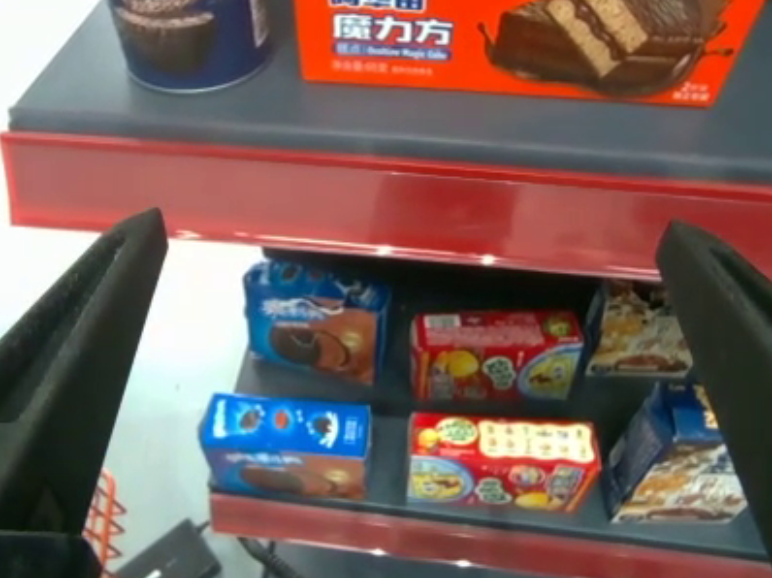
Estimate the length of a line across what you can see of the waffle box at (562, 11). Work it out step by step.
Actual span: about 16.8 cm
Edges: (297, 11), (759, 11)
Span in pixels = 759 - 297 = 462 px
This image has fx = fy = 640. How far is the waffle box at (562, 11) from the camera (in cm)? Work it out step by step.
Distance = focal length * actual span / span in pixels = 640 * 16.8 / 462 = 23.3 cm
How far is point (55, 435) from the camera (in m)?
0.084
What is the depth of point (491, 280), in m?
0.638
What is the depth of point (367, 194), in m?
0.247
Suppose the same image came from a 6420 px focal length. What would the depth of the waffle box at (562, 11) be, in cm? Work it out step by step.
Distance = focal length * actual span / span in pixels = 6420 * 16.8 / 462 = 233.5 cm
